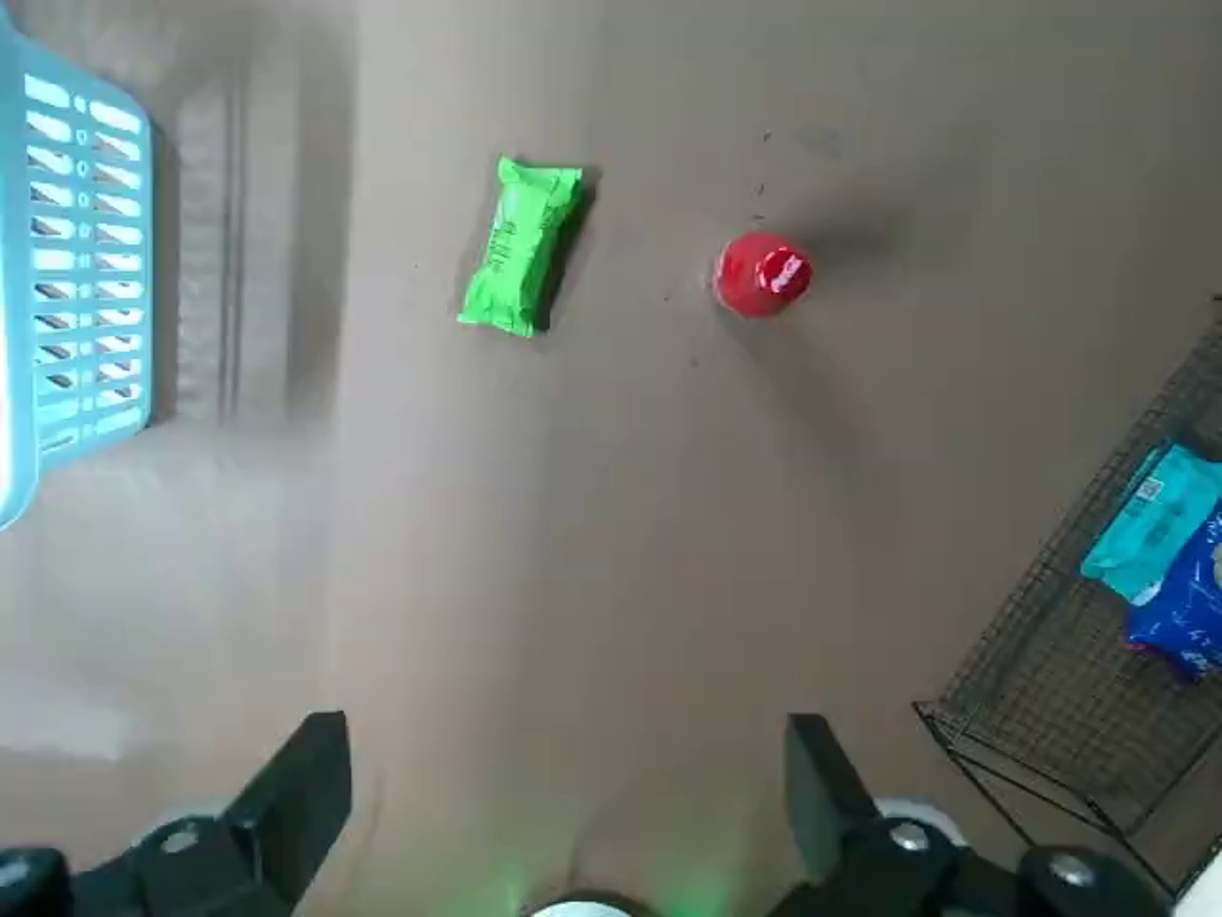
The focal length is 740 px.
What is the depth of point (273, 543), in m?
0.612
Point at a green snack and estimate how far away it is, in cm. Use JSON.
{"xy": [503, 300], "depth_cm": 53.3}
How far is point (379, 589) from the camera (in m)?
0.618
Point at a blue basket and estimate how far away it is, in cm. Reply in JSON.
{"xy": [73, 134], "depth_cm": 45.0}
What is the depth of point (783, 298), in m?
0.390
